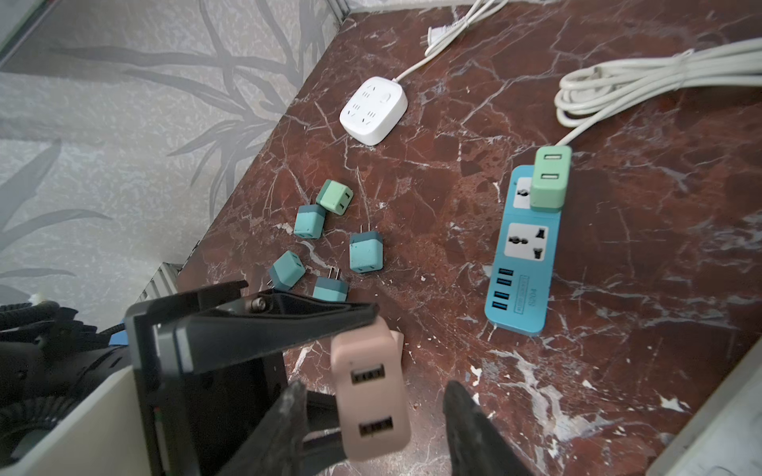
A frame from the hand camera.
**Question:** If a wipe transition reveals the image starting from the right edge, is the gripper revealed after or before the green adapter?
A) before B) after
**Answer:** B

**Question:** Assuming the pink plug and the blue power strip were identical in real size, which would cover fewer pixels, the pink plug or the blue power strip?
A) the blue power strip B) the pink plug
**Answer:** A

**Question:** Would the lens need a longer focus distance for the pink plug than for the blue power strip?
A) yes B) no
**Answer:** B

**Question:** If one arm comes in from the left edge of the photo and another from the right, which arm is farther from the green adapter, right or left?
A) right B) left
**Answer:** B

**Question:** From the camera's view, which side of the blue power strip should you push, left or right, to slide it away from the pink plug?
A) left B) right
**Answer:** A

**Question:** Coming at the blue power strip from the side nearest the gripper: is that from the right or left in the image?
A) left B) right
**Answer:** A

